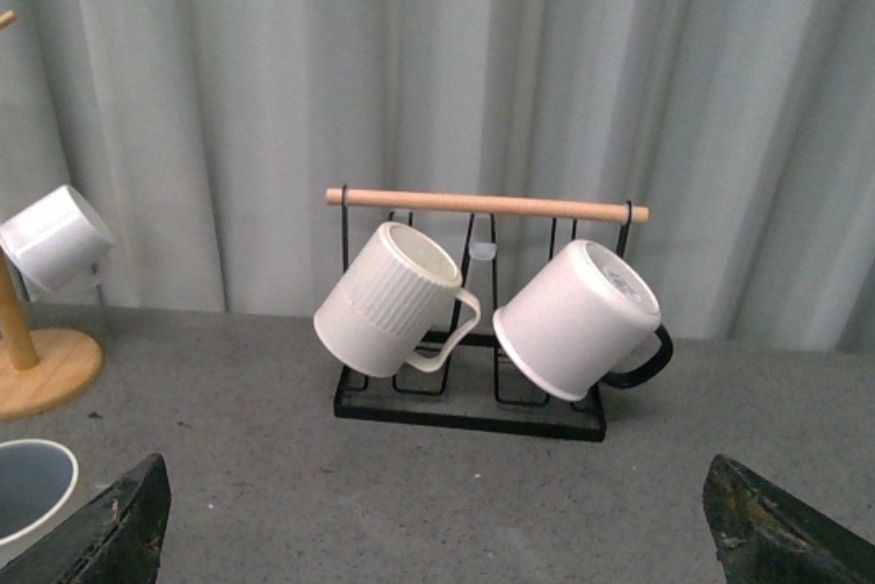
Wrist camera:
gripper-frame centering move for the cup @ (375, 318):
0.6 cm to the left / 16.6 cm down
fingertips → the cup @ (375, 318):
38.0 cm
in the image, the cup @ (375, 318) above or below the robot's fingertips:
above
